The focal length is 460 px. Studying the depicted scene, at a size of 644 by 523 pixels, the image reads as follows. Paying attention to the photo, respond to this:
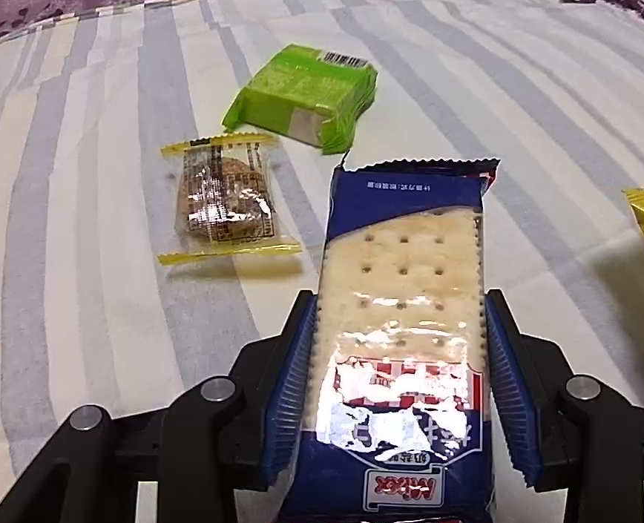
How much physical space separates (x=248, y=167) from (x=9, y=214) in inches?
5.77

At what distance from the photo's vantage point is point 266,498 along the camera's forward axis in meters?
0.14

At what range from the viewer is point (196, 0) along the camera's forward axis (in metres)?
0.45

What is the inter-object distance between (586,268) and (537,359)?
13.3 centimetres

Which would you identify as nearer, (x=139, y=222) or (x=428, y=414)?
(x=428, y=414)

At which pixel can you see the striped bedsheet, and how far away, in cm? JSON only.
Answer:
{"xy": [30, 260], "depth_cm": 19.3}

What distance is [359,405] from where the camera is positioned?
0.330ft

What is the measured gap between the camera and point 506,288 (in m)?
0.19

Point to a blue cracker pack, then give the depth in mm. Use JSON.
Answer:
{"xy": [401, 356], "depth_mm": 106}

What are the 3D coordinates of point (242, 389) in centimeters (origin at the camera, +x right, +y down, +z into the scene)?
(-1.5, 2.4, 8.4)

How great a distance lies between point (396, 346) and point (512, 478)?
8.6cm

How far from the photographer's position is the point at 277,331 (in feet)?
0.58

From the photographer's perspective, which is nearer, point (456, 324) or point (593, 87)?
point (456, 324)

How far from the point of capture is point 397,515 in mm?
84

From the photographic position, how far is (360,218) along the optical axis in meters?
0.13

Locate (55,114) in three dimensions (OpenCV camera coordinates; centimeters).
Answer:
(-18.6, -8.9, 26.1)

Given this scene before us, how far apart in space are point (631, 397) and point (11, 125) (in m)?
0.39

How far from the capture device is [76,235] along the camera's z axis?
0.664ft

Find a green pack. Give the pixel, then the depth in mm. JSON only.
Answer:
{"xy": [300, 95], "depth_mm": 222}

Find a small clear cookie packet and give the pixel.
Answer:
[226,199]
